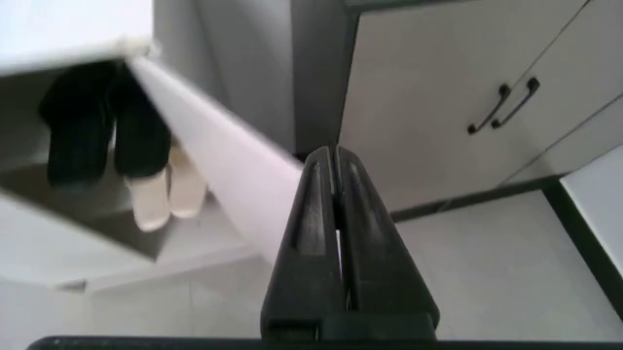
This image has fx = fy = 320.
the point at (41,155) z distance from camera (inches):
19.1
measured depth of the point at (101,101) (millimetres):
478
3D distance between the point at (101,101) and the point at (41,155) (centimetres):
12.8
